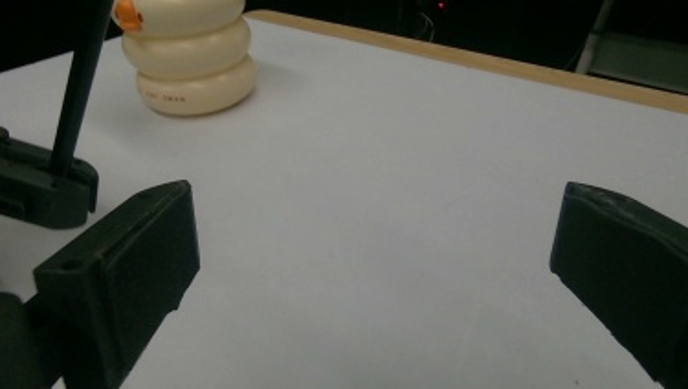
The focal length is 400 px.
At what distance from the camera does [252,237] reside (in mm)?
221

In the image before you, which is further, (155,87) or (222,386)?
(155,87)

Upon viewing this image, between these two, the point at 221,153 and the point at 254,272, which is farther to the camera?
the point at 221,153

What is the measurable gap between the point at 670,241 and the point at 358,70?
14.08 inches

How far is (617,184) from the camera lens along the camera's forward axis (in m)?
0.254

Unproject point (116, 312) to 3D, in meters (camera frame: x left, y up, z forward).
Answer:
(0.036, -0.019, 0.063)

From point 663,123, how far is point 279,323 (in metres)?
0.329

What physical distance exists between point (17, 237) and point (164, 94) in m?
0.142

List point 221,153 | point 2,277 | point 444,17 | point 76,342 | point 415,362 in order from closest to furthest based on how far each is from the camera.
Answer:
point 76,342 → point 415,362 → point 2,277 → point 221,153 → point 444,17

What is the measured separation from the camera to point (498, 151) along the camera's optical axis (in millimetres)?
284

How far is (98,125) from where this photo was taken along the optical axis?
31.8 centimetres

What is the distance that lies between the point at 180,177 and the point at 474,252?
190mm

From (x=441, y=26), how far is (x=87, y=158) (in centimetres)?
185.2

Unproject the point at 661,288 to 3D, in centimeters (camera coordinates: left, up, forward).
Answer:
(-5.4, -1.6, 6.8)

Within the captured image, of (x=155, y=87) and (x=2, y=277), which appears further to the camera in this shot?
(x=155, y=87)

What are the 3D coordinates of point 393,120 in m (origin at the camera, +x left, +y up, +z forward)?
(-0.040, 0.060, 0.321)

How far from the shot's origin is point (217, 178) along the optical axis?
26.3 cm

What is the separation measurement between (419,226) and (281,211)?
81 mm

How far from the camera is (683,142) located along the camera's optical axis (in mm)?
290

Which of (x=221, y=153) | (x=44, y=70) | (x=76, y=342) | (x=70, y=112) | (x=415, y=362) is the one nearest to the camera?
(x=76, y=342)

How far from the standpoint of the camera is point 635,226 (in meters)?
0.072

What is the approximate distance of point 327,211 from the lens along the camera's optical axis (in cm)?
23.7

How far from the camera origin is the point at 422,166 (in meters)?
0.272
